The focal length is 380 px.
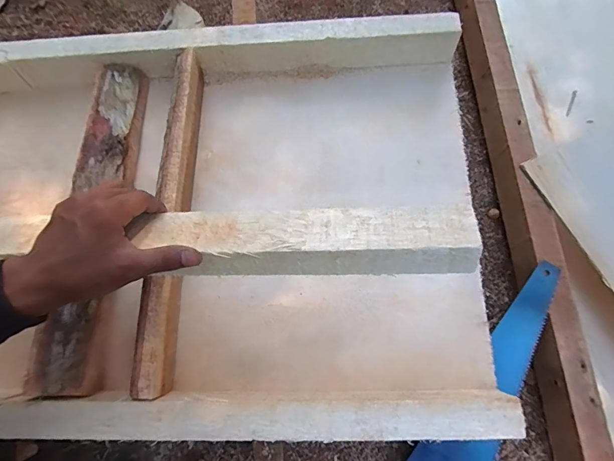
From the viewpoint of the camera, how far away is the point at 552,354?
456 mm

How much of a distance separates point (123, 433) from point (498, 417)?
0.365 m

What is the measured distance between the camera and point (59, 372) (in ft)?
1.283

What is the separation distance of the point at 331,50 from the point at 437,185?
0.768 feet

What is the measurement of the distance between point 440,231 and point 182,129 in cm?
32.9

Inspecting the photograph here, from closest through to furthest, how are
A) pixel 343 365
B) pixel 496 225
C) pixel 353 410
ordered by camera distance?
pixel 353 410
pixel 343 365
pixel 496 225

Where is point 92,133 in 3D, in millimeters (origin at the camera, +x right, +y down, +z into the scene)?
(-281, -126, 491)

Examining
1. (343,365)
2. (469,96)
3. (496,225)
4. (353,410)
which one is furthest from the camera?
(469,96)

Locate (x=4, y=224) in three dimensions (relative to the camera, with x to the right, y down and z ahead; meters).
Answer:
(-0.315, -0.007, 0.392)

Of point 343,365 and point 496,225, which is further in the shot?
point 496,225

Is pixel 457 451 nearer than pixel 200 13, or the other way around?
pixel 457 451

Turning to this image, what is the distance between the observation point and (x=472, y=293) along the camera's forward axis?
0.438 m

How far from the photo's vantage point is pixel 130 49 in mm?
509

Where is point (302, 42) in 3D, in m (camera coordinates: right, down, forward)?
(-0.006, -0.252, 0.505)

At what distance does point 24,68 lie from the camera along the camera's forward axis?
1.738 feet

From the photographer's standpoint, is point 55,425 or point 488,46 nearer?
point 55,425

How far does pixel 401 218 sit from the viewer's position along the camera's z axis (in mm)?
341

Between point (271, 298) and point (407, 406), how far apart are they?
186 millimetres

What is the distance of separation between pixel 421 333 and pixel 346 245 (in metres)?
0.174

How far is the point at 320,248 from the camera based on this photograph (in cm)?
32.7

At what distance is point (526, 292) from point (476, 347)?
0.364ft

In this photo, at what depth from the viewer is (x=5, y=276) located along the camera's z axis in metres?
0.304

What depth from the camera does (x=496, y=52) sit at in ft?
1.898
